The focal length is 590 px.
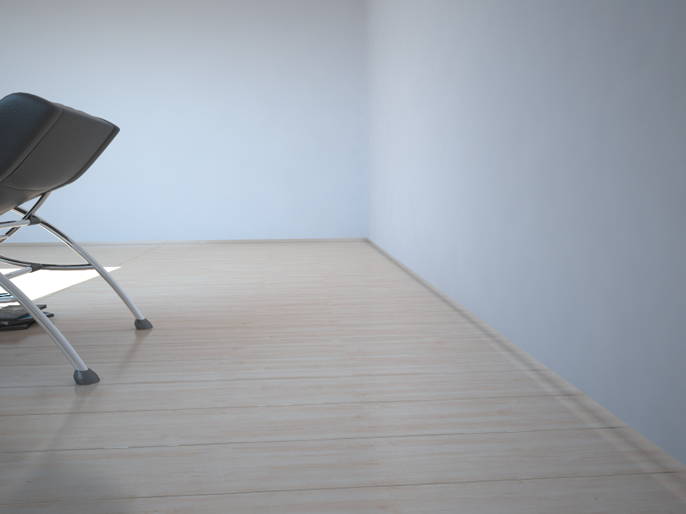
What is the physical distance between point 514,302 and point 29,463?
1675 millimetres

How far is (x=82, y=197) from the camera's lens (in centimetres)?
660

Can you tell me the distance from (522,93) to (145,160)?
530 centimetres

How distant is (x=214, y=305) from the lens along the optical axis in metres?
3.25

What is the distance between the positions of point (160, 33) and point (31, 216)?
14.8ft

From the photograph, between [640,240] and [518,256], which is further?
[518,256]

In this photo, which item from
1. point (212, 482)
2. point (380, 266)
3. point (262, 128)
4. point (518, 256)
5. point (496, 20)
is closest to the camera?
point (212, 482)

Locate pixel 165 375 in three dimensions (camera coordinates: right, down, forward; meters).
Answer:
(-0.61, 0.41, 2.05)

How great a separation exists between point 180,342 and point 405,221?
2.39 m

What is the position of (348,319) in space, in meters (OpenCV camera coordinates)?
(0.02, 0.30, 2.89)

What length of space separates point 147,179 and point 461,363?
5314 mm

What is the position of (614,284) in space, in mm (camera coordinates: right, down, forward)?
(713, 71, 1560)

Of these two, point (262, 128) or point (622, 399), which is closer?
point (622, 399)

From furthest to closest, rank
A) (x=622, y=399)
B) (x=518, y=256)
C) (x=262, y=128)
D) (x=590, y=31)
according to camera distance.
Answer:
(x=262, y=128) → (x=518, y=256) → (x=590, y=31) → (x=622, y=399)

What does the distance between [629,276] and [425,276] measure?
2361 millimetres

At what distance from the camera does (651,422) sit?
1408 mm

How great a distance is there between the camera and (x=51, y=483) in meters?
1.31

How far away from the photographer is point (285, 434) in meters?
1.56

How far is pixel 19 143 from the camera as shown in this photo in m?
1.90

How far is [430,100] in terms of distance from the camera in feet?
11.8

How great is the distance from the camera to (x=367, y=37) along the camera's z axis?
258 inches

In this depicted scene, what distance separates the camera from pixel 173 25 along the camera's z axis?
646 cm

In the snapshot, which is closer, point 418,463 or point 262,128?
point 418,463
